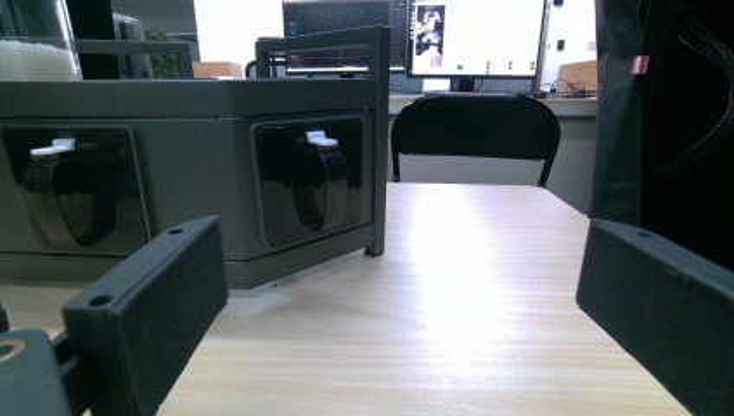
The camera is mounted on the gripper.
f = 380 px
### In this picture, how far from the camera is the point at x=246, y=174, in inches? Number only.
6.8

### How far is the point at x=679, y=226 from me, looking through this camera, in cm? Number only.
119.8

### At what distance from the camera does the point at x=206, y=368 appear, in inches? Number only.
5.9

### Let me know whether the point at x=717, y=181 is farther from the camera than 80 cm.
yes

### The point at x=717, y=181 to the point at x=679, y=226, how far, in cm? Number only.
17.5

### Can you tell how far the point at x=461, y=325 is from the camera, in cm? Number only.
17.9

